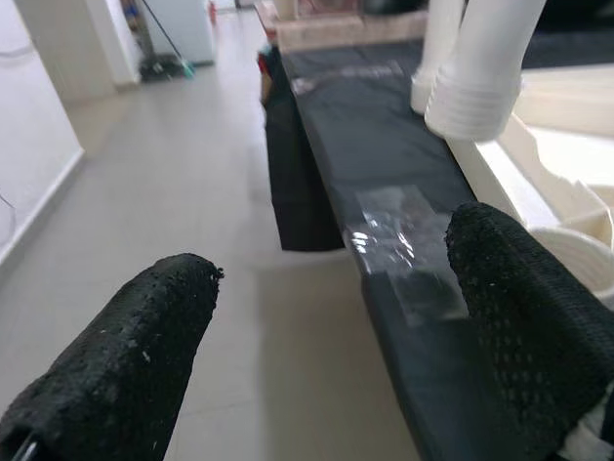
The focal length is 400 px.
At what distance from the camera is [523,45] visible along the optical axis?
0.228 meters

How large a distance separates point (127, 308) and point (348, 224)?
11.09 inches

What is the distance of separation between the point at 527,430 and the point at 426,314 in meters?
0.191

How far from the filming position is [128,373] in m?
0.061

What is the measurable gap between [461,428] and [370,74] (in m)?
0.593

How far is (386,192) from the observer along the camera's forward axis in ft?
1.230

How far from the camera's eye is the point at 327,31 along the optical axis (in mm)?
1161

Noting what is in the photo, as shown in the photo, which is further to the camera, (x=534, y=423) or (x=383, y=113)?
(x=383, y=113)

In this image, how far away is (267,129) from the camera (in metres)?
0.958

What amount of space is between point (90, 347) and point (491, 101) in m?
0.246

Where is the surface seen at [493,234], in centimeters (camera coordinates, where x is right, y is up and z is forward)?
(3.9, -0.1, 8.3)

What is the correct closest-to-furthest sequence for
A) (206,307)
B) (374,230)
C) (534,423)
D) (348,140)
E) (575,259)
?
1. (534,423)
2. (206,307)
3. (575,259)
4. (374,230)
5. (348,140)

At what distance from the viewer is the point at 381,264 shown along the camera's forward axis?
29.7 cm

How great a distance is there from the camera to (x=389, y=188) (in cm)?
38.1

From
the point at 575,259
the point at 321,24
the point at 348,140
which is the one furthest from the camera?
the point at 321,24

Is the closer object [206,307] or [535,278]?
[535,278]

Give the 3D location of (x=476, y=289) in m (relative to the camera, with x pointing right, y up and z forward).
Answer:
(0.037, -0.013, 0.086)

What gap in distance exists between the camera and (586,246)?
0.233m

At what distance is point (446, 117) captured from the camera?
25.2 centimetres

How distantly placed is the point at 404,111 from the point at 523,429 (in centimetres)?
50.5

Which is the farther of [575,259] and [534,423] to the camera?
[575,259]

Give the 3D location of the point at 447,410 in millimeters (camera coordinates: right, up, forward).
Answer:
(72, -92, 202)

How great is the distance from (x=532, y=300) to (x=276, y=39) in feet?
4.131
